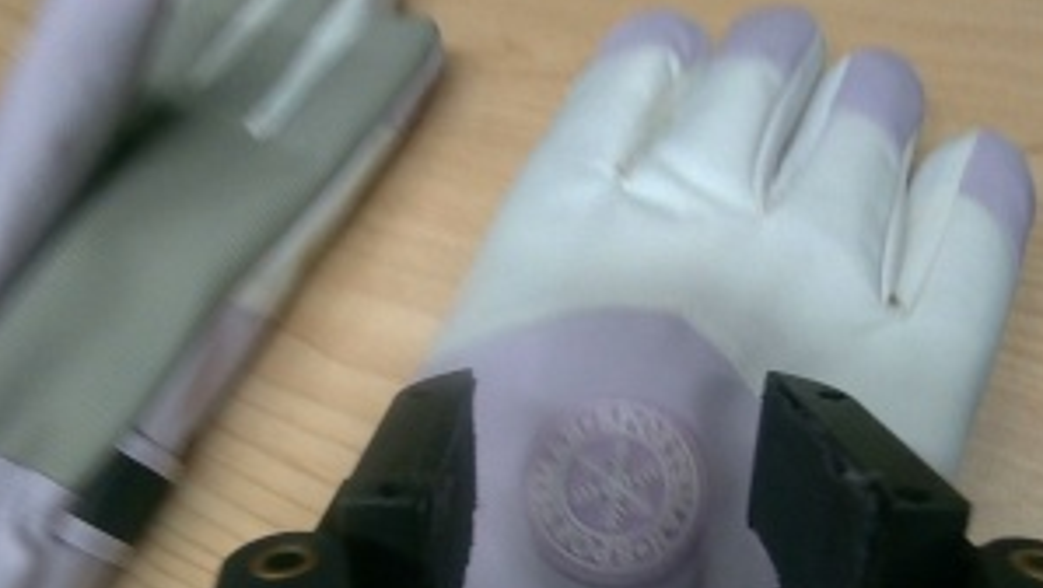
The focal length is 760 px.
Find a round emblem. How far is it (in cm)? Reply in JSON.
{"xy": [617, 467], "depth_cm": 14.1}
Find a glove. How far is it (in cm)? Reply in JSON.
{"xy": [26, 348], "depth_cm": 16.6}
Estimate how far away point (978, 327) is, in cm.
14.2
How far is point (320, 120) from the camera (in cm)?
19.9
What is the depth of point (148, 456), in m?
0.17
